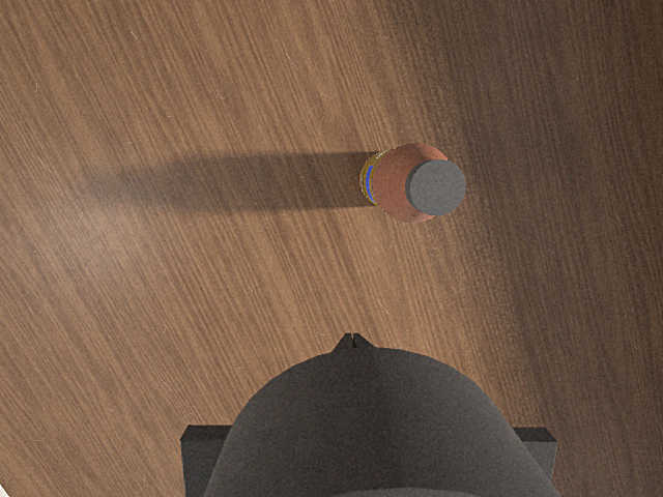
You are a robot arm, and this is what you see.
which is deeper pixel column 5, row 80 or the bottle at column 422, row 185
Answer: pixel column 5, row 80
which is deeper pixel column 523, row 354 or pixel column 559, row 20
Answer: pixel column 523, row 354
which is deeper pixel column 234, row 69 or pixel column 279, row 371
Answer: pixel column 279, row 371
Let me know the depth of pixel column 557, row 223. A rough figure will do. Write numbers in words.
Answer: thirty-six centimetres
depth from camera for pixel column 563, row 257
A rough figure will do. Write numbers in words.
Answer: thirty-seven centimetres
Could you work out the distance between the bottle at column 422, row 185 and pixel column 563, row 257? A rough figure will do. Write numbers in words.
Answer: twenty-seven centimetres
